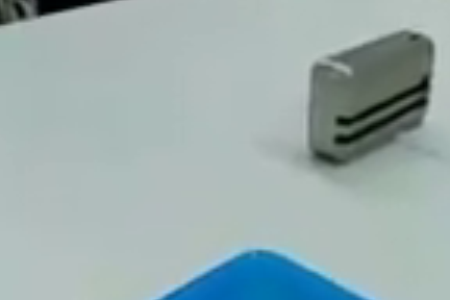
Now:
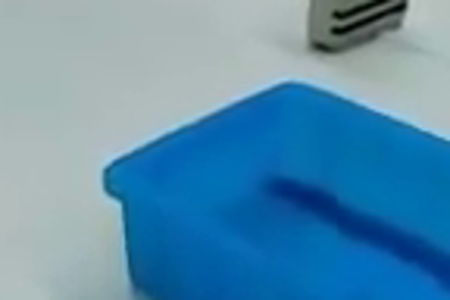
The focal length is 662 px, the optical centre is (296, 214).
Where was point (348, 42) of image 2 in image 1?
[357, 150]
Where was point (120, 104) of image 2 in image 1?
[77, 243]
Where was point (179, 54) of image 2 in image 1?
[157, 171]
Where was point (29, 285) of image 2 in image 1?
out of view
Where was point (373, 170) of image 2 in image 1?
out of view
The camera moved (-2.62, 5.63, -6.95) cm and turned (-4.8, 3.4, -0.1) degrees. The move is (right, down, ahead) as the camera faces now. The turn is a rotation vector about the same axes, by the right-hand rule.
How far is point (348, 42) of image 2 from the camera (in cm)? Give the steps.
In image 1: (357, 150)
Lens distortion: too large to triangulate
Depth: about 50.6 cm
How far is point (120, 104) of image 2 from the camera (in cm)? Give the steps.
In image 1: (77, 243)
Lens distortion: too large to triangulate
Depth: about 40.2 cm
